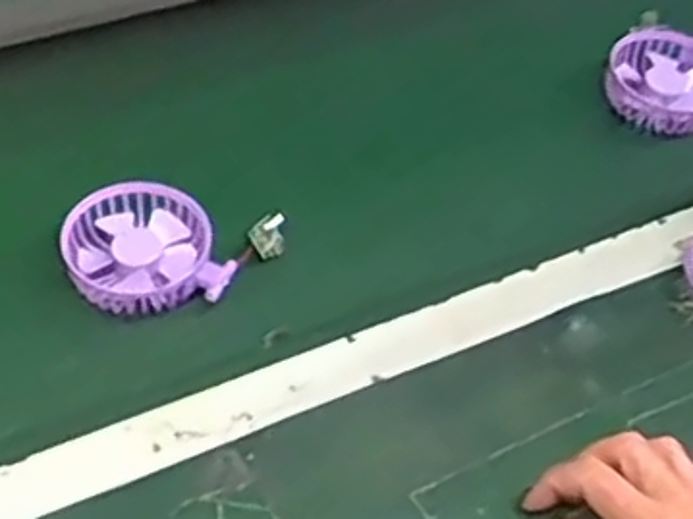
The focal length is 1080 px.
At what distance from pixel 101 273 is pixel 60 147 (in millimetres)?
201

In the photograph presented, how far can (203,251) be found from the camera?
66.4cm

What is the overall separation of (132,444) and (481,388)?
0.199 meters

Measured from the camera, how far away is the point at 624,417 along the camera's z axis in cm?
61.2

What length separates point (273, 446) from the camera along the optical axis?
1.894 feet

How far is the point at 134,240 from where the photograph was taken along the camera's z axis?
2.192 feet

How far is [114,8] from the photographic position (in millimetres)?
832

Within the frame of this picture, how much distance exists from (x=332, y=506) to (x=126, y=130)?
0.381 metres

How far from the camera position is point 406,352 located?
63.9cm

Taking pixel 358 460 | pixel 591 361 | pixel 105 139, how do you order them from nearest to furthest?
pixel 358 460 → pixel 591 361 → pixel 105 139

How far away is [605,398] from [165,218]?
0.963ft

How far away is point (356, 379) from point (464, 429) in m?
0.069

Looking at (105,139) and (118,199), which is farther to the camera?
(105,139)

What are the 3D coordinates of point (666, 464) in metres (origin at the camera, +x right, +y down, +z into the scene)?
(0.165, 0.105, 0.551)

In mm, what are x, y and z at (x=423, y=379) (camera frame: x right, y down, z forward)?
(45, 69, 621)

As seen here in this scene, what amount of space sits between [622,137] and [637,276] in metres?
0.162

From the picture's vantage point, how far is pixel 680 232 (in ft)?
2.343

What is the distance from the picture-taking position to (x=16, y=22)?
81.1cm

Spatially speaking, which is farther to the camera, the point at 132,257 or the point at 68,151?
the point at 68,151

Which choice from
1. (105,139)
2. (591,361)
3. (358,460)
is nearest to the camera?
(358,460)

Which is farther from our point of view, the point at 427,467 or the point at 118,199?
the point at 118,199

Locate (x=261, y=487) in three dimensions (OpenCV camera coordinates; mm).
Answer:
(-45, 119, 561)

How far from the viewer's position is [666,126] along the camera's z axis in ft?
2.666
